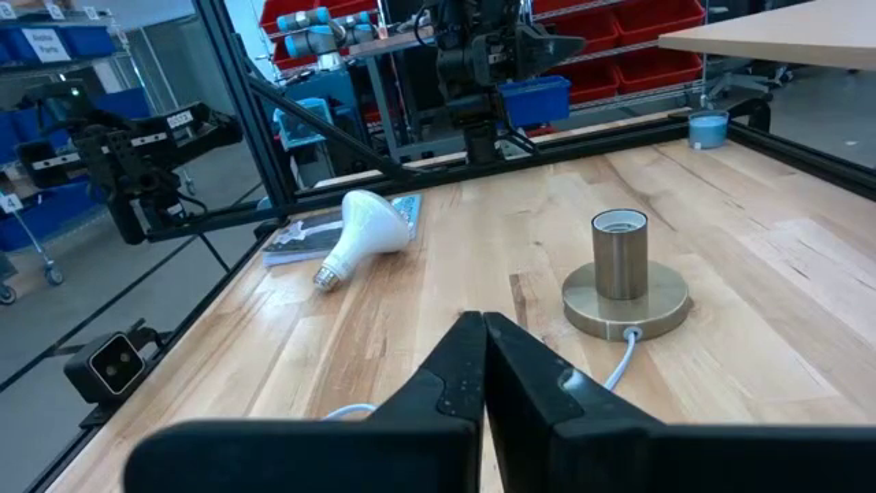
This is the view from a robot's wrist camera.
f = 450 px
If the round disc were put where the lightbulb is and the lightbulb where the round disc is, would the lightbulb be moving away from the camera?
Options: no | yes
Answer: no
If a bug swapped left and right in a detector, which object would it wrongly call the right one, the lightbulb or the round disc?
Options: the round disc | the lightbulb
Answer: the lightbulb
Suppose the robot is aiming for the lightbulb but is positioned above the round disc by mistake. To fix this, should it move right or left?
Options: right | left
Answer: left
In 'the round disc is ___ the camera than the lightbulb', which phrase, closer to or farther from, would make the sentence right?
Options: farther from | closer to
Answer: closer to
